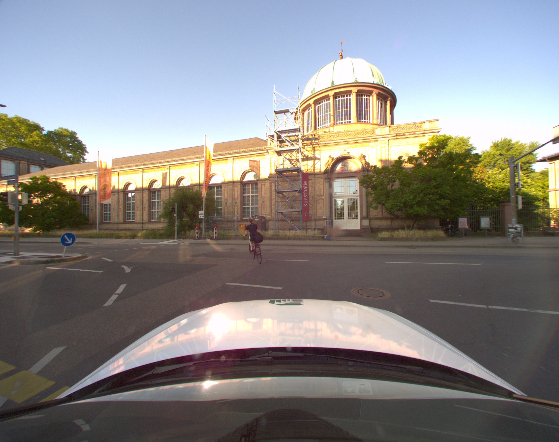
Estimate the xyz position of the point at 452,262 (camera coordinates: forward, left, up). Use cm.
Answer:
(769, -620, -154)

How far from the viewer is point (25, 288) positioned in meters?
5.06

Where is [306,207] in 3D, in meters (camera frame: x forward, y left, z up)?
(18.73, -2.07, 1.12)

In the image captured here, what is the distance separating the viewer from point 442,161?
1501 centimetres

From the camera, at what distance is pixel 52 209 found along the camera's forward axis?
27.9 metres

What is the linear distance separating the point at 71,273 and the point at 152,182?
27.2 meters

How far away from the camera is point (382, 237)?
16207mm

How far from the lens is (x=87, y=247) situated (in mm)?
15673

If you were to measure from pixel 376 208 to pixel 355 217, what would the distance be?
4.34 meters

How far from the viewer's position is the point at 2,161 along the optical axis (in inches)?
1735

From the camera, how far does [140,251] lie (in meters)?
12.4

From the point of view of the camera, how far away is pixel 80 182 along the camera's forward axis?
1337 inches

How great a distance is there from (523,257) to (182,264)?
1353cm

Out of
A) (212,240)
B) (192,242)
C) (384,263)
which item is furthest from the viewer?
(212,240)

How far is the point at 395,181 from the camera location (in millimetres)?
17196

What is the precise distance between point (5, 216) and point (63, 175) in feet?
36.8

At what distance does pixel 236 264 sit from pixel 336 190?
652 inches

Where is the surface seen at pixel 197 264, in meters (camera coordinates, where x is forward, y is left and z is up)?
(7.96, 3.26, -1.66)

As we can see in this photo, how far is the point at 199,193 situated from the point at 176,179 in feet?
28.4

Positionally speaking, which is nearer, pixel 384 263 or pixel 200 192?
pixel 384 263

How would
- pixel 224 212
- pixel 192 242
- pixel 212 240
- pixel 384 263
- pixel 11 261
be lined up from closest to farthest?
1. pixel 384 263
2. pixel 11 261
3. pixel 192 242
4. pixel 212 240
5. pixel 224 212

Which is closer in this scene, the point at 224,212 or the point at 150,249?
the point at 150,249

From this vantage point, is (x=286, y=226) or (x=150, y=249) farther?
(x=286, y=226)
